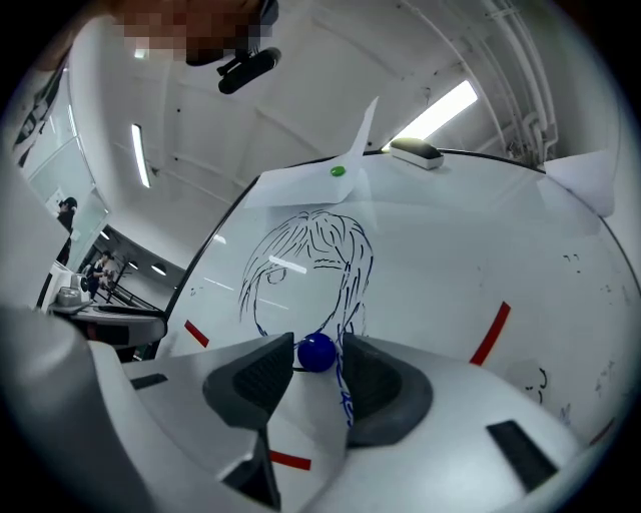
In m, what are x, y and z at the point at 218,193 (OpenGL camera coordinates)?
(-2.092, 1.339, -2.637)

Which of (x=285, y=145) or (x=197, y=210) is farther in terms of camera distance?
(x=197, y=210)

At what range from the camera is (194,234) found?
2.628 meters

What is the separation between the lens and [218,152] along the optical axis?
1.972 metres

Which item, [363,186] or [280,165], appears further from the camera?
[280,165]

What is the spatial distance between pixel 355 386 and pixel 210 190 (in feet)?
11.951

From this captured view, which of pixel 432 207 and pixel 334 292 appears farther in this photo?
pixel 432 207

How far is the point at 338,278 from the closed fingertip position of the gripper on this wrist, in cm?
5.6

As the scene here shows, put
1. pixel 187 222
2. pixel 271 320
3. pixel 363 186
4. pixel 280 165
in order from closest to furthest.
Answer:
pixel 271 320 < pixel 363 186 < pixel 280 165 < pixel 187 222

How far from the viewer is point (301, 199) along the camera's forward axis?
23.2 cm

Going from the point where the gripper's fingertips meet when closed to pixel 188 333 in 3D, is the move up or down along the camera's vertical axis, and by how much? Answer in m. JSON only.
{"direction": "down", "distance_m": 0.042}

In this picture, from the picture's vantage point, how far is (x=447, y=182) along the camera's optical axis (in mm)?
190

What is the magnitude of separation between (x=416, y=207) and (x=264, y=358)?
219 millimetres

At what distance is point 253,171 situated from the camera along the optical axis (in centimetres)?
234.2

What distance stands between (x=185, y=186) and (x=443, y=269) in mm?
3510

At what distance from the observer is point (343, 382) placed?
3.56 inches

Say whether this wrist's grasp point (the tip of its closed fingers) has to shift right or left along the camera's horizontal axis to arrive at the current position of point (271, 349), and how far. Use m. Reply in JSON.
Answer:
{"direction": "left", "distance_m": 0.020}

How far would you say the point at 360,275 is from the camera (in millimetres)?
139

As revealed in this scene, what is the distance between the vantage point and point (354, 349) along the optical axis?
0.084 m

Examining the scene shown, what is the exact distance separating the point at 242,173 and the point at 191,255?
205.6cm

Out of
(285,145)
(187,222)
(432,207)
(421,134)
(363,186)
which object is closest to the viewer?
(432,207)

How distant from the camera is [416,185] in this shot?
0.200 metres

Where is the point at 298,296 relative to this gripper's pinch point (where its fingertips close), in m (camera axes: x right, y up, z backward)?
(-0.014, 0.017, -0.036)

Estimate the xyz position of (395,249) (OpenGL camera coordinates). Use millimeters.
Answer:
(76, 9, -145)

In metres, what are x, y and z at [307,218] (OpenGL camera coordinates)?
(-0.018, 0.057, -0.212)

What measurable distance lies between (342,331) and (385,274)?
0.064 m

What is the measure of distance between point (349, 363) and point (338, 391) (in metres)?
0.026
